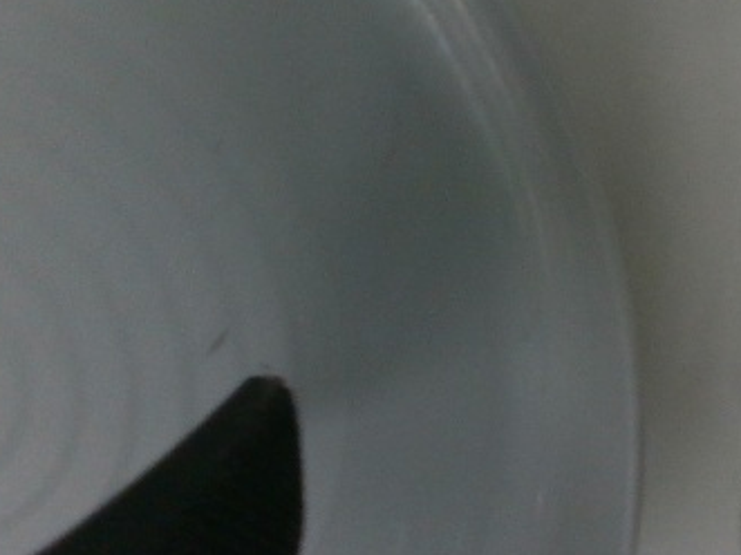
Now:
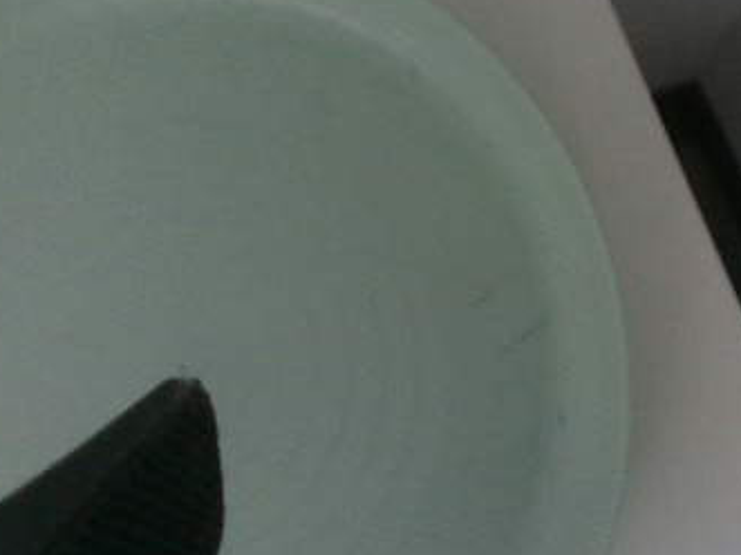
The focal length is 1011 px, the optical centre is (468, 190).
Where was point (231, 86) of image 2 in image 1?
out of view
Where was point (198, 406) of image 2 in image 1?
on the gripper
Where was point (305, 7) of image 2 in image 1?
out of view
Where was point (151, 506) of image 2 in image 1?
on the gripper
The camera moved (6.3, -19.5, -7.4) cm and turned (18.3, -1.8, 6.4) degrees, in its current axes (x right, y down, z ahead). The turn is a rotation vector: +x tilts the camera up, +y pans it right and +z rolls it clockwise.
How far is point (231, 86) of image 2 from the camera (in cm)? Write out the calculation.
Same point in image 1: out of view, so can't triangulate
Estimated depth ≈ 22.1 cm
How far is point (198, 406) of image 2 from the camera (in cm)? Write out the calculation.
Same point in image 1: it moves with the camera, so can't triangulate
Estimated depth ≈ 11.1 cm
